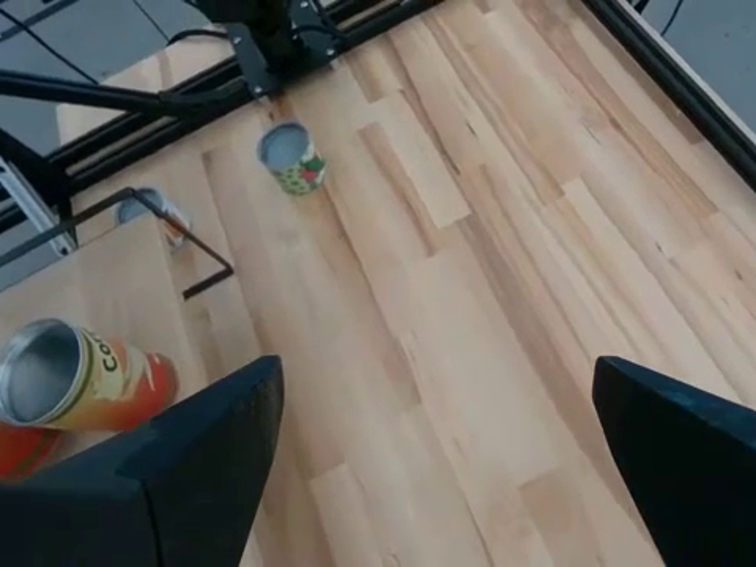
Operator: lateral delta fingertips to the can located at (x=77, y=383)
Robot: Close to 20.4 cm to the left.
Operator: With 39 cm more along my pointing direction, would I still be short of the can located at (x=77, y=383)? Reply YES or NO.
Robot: NO
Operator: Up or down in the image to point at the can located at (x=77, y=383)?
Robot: The answer is down.
